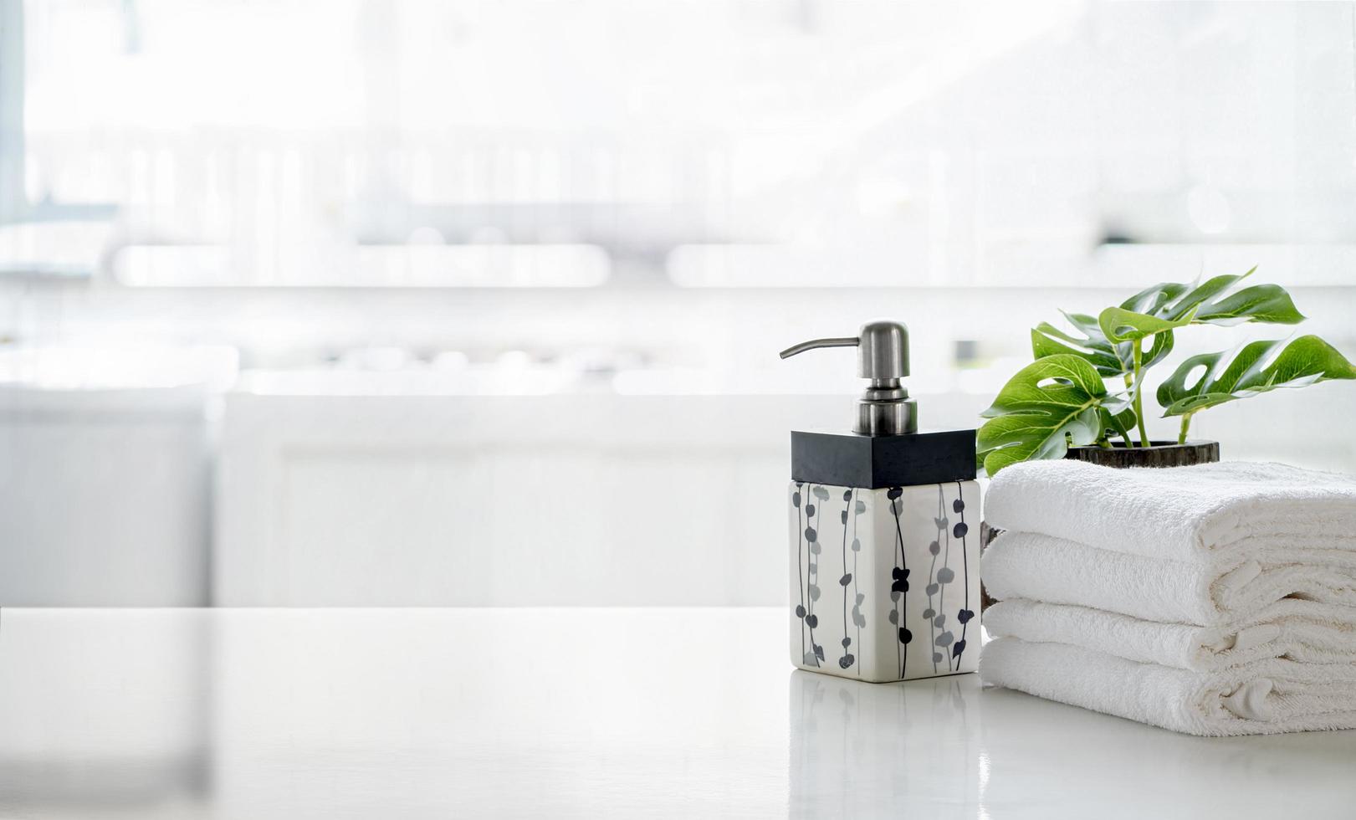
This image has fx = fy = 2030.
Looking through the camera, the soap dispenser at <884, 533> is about 100.5 cm away.
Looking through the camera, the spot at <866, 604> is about 101.3 cm away.
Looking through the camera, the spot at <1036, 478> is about 101.4 cm away.
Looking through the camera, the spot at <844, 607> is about 102.6 cm away.
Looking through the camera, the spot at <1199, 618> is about 91.6 cm away.
